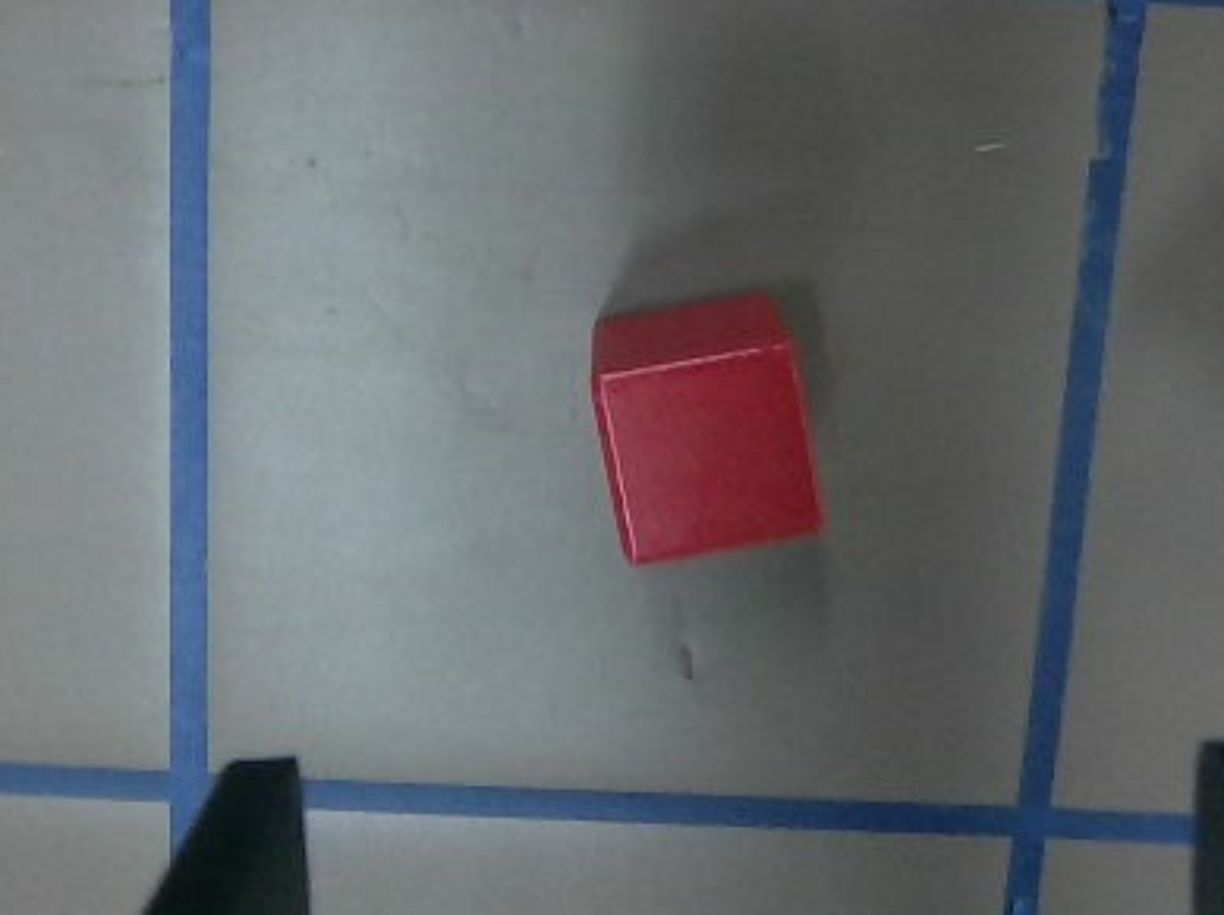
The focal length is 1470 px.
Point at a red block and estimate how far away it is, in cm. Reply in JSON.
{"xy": [696, 385], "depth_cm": 34.5}
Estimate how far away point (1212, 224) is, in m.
0.388
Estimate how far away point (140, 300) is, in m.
0.386
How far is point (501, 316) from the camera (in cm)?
39.0
